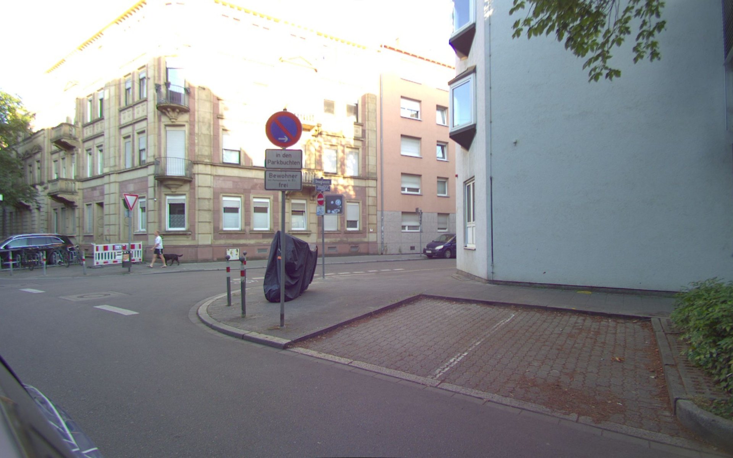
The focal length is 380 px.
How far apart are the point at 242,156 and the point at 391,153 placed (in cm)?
1042

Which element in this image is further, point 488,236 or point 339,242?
point 339,242

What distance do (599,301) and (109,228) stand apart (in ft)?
82.5

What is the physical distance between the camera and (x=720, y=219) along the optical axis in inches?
293

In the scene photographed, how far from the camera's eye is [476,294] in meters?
8.53

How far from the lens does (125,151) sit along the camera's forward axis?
22409 millimetres

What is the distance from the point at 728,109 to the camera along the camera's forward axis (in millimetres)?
7376

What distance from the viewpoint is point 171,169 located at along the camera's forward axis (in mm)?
19889

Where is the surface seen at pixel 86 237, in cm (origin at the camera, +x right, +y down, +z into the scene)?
(-1808, 60, 2508)

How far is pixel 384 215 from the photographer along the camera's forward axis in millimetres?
26407

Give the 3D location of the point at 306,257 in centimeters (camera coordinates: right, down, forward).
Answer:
(-128, 69, 894)

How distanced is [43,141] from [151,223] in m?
18.2

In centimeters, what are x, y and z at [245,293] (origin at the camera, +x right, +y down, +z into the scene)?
(-289, 160, 955)

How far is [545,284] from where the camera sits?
921 centimetres

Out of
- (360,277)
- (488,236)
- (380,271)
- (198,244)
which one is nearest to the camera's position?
(488,236)

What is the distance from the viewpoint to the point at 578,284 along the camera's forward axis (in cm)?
883

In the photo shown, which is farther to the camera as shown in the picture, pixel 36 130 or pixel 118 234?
pixel 36 130

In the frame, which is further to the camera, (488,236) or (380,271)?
(380,271)

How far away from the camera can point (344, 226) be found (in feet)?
81.3

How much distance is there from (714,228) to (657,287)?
1510 mm

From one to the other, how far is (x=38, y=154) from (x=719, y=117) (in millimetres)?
39926

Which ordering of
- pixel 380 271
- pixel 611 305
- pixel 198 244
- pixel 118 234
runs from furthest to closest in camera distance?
pixel 118 234 → pixel 198 244 → pixel 380 271 → pixel 611 305

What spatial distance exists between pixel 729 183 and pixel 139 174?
23.8m
